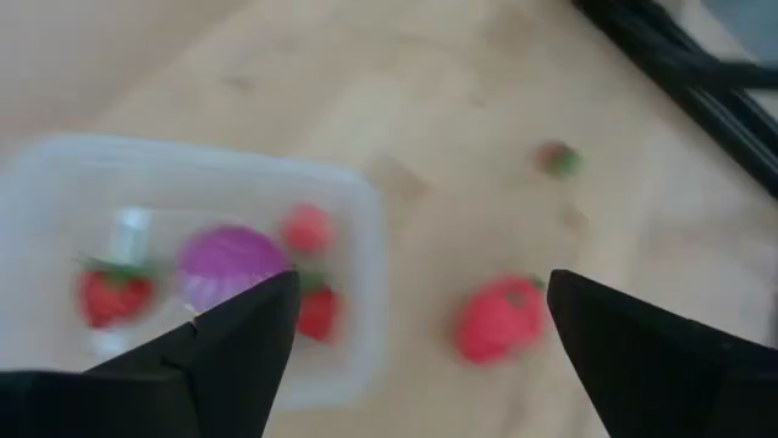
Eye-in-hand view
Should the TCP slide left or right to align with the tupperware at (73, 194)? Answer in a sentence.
The answer is left.
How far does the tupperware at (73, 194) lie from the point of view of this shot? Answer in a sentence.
It's roughly 220 millimeters from the lens.
